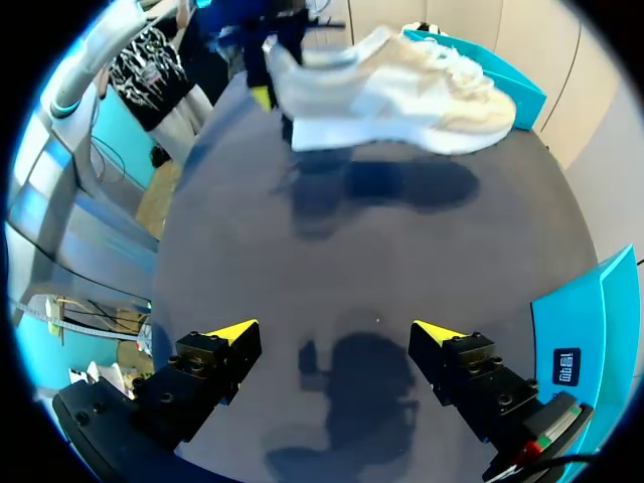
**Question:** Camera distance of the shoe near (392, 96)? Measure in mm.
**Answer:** 148 mm

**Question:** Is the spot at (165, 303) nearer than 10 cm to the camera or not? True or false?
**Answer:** false

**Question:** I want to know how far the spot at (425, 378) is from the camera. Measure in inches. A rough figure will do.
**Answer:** 8 in

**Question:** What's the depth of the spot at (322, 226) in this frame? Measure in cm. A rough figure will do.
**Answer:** 29 cm

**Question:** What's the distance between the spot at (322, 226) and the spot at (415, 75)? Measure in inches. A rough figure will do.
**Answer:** 9 in

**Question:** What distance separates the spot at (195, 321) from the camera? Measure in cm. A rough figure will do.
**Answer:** 26 cm

